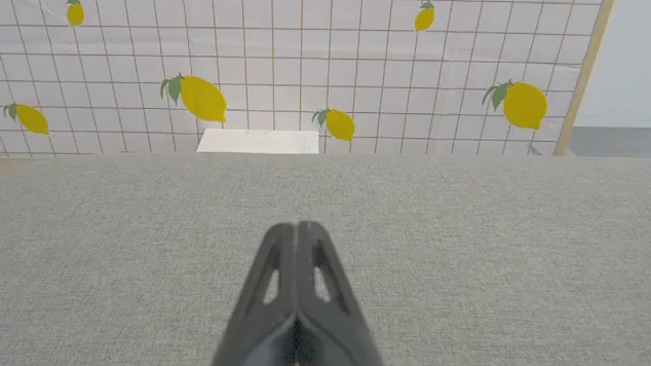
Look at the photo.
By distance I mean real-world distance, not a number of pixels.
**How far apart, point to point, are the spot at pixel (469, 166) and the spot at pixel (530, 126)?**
roughly 62.1 centimeters

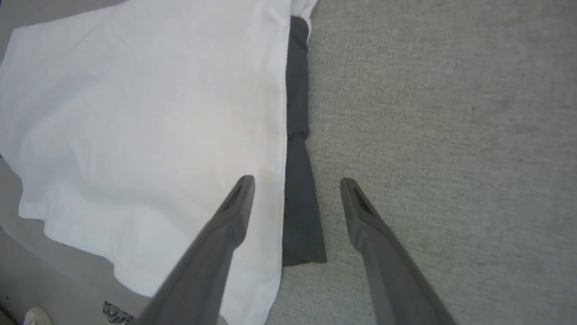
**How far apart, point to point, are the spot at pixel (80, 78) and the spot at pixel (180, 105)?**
roughly 10.9 centimeters

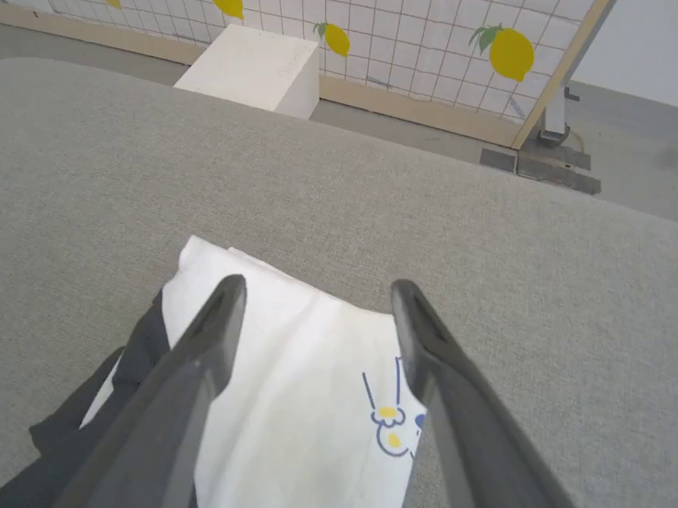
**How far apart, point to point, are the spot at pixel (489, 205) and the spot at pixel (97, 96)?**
roughly 41.2 centimeters

